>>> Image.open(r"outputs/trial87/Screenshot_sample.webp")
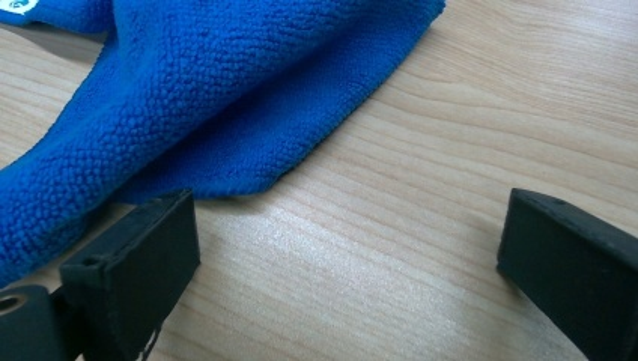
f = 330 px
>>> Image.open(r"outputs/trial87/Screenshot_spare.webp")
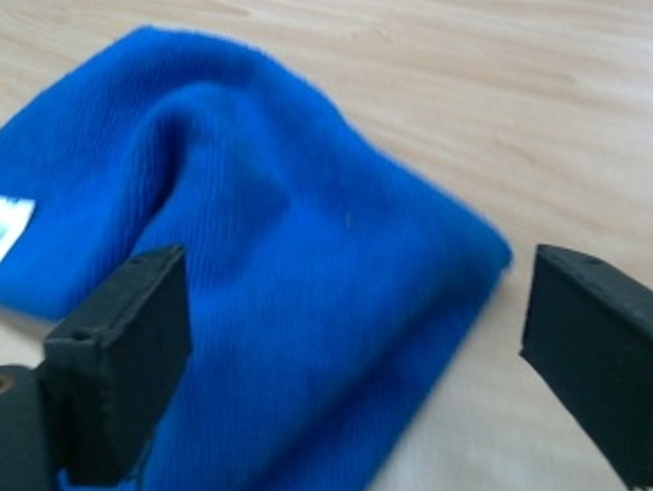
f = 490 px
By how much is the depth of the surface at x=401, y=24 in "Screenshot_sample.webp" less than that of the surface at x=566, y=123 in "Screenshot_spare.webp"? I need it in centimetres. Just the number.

8.6

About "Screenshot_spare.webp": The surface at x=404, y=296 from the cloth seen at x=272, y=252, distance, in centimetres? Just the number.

4.7

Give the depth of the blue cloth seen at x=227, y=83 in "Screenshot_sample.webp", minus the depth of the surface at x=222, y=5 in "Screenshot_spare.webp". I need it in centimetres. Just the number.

-18.6

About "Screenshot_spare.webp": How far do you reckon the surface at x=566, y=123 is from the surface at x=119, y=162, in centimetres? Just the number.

18.9

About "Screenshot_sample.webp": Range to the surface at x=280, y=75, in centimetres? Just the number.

12.0

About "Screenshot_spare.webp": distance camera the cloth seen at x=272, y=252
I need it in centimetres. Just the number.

16.5

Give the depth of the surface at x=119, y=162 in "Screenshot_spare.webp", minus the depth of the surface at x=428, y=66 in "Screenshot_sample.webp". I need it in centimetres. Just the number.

5.3

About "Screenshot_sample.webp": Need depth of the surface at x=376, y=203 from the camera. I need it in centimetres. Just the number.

10.6

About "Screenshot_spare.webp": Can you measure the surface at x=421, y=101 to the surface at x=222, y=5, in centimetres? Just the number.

14.0

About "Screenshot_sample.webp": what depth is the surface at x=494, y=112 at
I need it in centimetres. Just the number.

12.2

